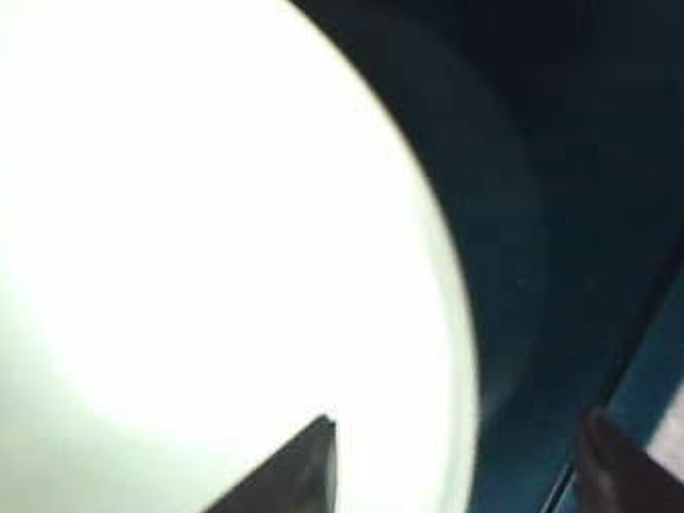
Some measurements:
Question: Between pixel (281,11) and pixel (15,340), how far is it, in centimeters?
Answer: approx 9.3 cm

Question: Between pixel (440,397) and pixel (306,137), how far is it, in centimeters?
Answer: approx 4.2 cm

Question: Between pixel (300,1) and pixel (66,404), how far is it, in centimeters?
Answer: approx 8.7 cm

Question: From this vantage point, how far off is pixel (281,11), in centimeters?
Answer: Roughly 11.3 cm from the viewpoint.

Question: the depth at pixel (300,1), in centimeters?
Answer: That's 17.1 cm.

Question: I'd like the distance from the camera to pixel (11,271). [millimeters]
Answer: 171 mm from the camera.

